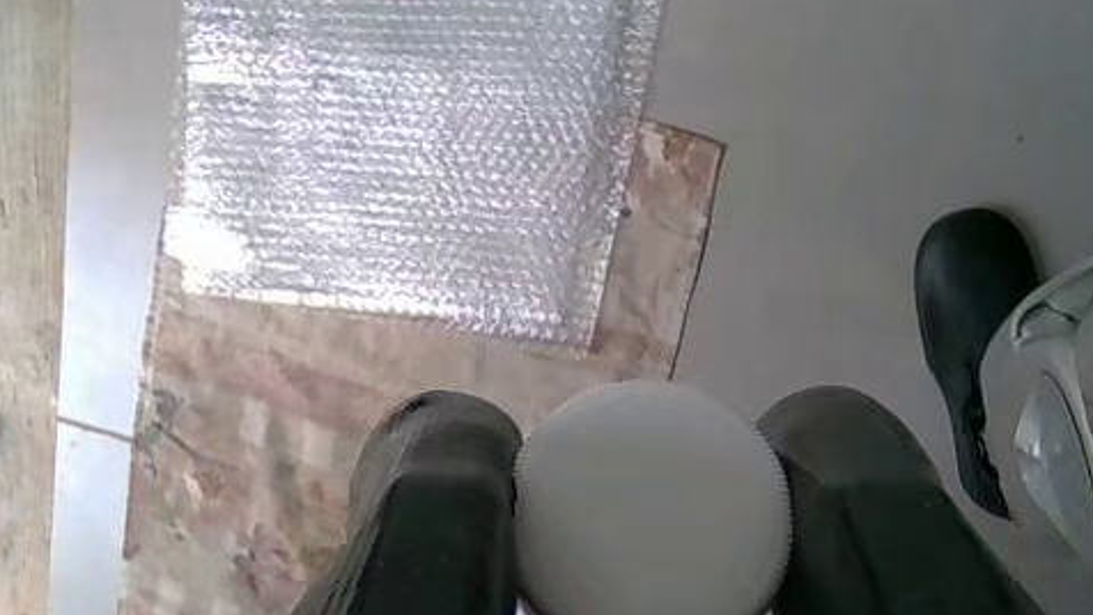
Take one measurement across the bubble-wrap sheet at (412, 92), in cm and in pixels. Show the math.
True size ≈ 31.5 cm
Edge pixels: (183, 64), (636, 120)
Size in pixels = sqrt((636 - 183)^2 + (120 - 64)^2) = 456 px
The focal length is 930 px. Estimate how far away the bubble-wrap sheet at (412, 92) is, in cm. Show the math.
Depth = focal length * true size / size in pixels = 930 * 31.5 / 456 = 64.2 cm
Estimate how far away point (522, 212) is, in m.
0.620
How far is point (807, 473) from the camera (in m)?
0.082
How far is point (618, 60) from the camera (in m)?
0.586
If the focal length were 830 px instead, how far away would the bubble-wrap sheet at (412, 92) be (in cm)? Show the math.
Depth = focal length * true size / size in pixels = 830 * 31.5 / 456 = 57.3 cm
